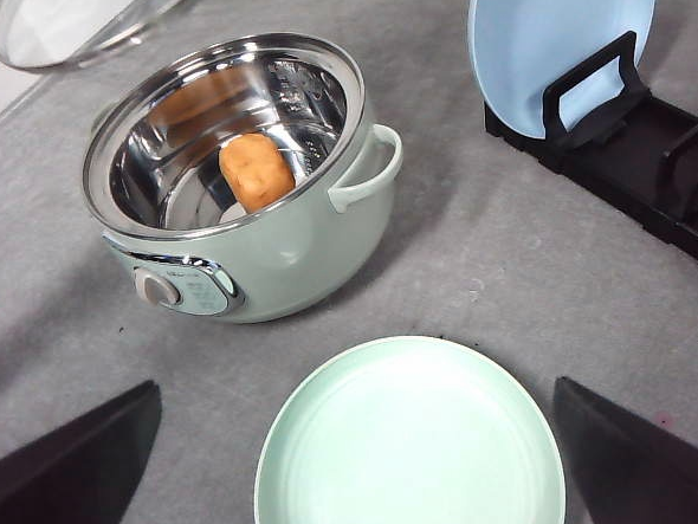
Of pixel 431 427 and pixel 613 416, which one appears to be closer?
pixel 613 416

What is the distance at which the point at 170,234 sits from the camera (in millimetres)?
373

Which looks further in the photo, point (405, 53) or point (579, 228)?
point (405, 53)

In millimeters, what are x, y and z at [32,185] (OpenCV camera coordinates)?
(-400, -97, 687)

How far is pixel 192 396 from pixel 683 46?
1.928 ft

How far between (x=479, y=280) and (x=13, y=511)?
40.4 centimetres

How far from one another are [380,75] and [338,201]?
0.326m

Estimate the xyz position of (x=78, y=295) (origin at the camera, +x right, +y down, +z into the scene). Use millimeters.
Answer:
(-275, 34, 551)

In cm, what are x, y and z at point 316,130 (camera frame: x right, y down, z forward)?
(-3.0, -12.3, 50.2)

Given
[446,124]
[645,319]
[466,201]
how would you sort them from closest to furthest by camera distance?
[645,319]
[466,201]
[446,124]

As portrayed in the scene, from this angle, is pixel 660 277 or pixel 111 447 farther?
pixel 660 277

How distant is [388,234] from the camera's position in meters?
0.499

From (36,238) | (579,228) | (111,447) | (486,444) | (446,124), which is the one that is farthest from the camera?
(36,238)

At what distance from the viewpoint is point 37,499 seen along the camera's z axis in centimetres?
7.6

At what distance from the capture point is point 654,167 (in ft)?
1.503

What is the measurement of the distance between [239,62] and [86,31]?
1.851ft

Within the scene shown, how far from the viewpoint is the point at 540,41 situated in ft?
1.554

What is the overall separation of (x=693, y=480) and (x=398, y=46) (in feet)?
2.187

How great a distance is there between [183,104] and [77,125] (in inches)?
13.06

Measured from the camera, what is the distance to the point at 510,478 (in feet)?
1.131

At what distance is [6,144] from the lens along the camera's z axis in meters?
0.762

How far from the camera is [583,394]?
110 mm

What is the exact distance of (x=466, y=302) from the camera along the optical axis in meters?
0.438
